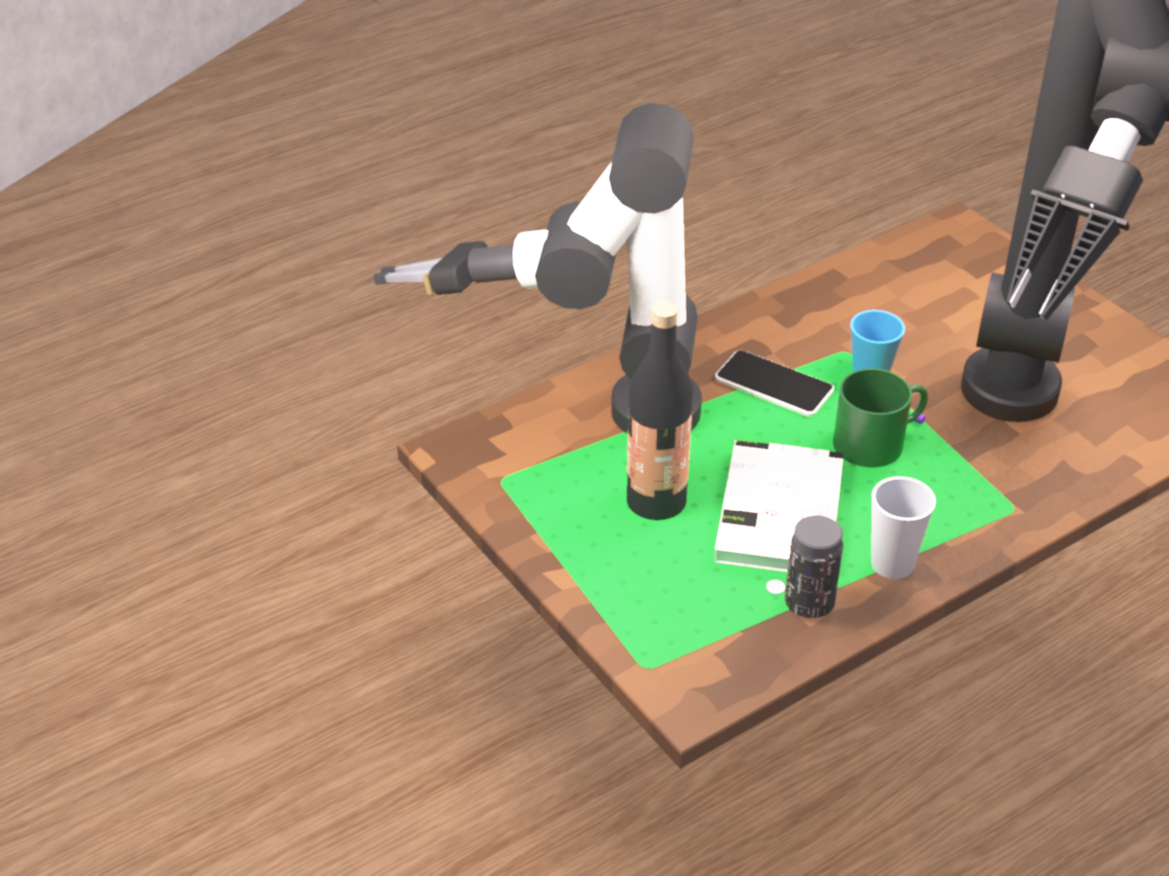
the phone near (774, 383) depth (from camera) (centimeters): 236
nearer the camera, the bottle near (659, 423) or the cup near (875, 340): bottle
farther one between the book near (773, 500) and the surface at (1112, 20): book near (773, 500)
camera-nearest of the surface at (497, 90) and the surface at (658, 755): surface at (658, 755)
